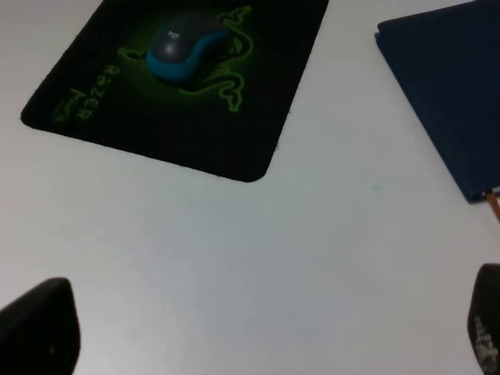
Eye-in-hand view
Query: How far laterally do the gripper fingers have to travel to be aligned with the closed navy notebook at (445, 87)?
1) left 6.9 inches
2) right 6.9 inches
Result: 2
Query: Estimate depth: the closed navy notebook at (445, 87).
1) 12.1 inches
2) 35.4 inches
3) 17.3 inches
4) 24.8 inches
Result: 3
